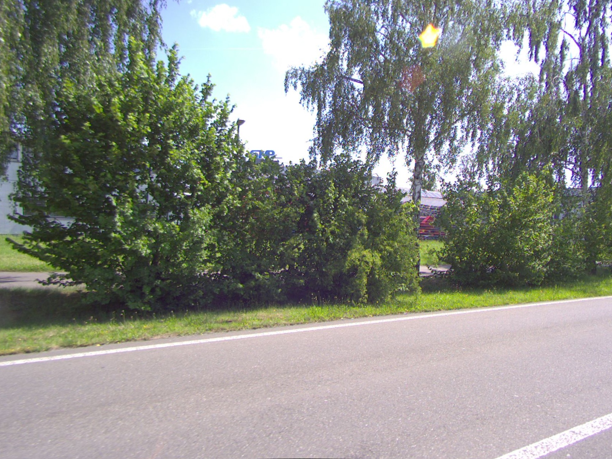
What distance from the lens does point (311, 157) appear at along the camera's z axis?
10.4 metres

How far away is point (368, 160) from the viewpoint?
484 inches

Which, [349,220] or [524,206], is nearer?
[349,220]

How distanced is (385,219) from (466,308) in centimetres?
279

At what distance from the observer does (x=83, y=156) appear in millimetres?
6627

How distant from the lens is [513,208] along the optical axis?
9818 millimetres

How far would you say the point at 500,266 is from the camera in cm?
1088

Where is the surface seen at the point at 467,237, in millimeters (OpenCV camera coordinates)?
(4652, 229, 10813)

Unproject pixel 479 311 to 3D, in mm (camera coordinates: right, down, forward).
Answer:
(3210, 1464, 6964)

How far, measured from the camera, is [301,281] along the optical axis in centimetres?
787

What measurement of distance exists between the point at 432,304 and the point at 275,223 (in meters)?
3.57

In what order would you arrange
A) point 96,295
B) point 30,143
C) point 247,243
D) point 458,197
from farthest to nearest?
1. point 458,197
2. point 247,243
3. point 30,143
4. point 96,295

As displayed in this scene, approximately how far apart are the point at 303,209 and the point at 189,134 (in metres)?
2.85

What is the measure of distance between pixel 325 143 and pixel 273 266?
150 inches

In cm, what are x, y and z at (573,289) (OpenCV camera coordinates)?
(709, 153, 995)

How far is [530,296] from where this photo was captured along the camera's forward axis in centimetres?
887

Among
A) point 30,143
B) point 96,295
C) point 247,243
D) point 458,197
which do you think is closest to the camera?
point 96,295

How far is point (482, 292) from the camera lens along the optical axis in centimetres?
887

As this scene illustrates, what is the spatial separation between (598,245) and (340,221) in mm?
11469

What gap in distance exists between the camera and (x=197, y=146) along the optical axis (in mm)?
7333

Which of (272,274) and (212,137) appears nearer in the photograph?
(212,137)

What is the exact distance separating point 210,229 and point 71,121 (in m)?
3.02

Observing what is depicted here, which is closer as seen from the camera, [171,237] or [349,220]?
[171,237]
